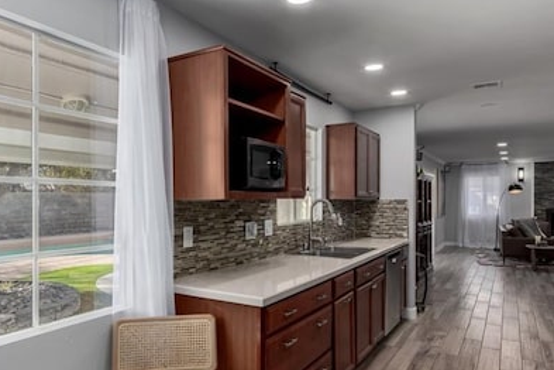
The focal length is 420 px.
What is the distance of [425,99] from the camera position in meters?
4.57

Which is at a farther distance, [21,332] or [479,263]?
[479,263]

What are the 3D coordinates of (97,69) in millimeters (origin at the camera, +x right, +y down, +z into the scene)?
(-841, -535, 1896)

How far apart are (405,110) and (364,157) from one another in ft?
2.84

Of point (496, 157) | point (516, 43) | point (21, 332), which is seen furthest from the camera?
point (496, 157)

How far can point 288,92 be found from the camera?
270 centimetres

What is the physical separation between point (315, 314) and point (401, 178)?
2787mm

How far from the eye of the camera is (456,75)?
3753 millimetres

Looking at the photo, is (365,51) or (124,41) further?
(365,51)

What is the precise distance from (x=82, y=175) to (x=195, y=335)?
34.8 inches

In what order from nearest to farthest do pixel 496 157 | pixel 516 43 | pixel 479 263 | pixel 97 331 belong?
pixel 97 331
pixel 516 43
pixel 479 263
pixel 496 157

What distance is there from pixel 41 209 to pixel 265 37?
1789 mm

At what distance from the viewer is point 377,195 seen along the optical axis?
4819 millimetres

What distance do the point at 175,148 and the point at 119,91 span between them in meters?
0.42

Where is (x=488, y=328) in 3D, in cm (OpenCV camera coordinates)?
(209, 145, 441)

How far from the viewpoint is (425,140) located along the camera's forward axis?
24.9 feet

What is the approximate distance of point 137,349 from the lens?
1.80 m

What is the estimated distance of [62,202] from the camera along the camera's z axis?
1.70m

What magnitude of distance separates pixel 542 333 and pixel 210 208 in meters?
3.62

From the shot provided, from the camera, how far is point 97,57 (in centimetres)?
189

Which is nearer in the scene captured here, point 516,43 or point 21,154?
point 21,154

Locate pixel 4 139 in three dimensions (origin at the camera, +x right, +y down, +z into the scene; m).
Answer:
(-1.04, -0.17, 1.50)

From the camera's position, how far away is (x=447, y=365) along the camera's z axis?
3397 millimetres
